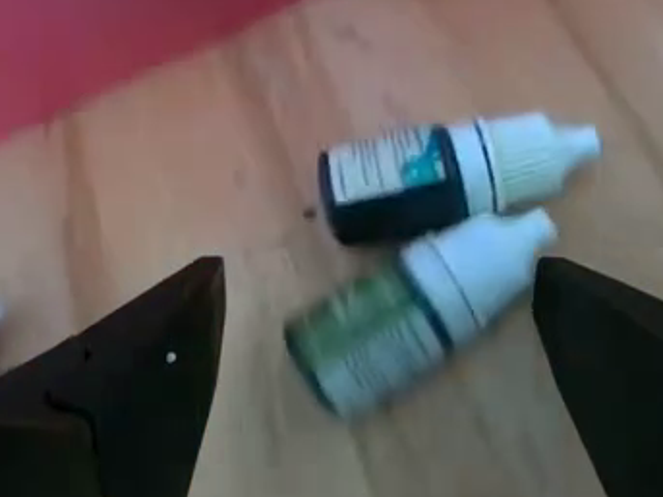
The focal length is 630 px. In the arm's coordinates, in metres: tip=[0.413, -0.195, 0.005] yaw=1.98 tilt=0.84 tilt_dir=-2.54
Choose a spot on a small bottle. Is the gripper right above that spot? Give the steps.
Small bottle: pixel (383, 329)
Spot straight below the gripper: (379, 278)
Gap right in the picture: about 0.001 m
Gap up in the picture: about -0.010 m
Picture right, in the arm's axes = (cos(yaw), sin(yaw)) = (cos(1.98), sin(1.98)) = (-0.398, 0.917)
Picture up, in the arm's axes = (-sin(yaw), cos(yaw)) = (-0.917, -0.398)
Move = gap right * picture right + gap up * picture up = 0.001 * (-0.398, 0.917) + (-0.010) * (-0.917, -0.398) = (0.009, 0.005) m
Goal = tip + move = (0.413, -0.195) + (0.009, 0.005) = (0.422, -0.190) m
Distance to move = sqrt(0.009^2 + 0.005^2) = 0.010 m
Lined up (within 0.02 m)? 0.010 < 0.02, so yes
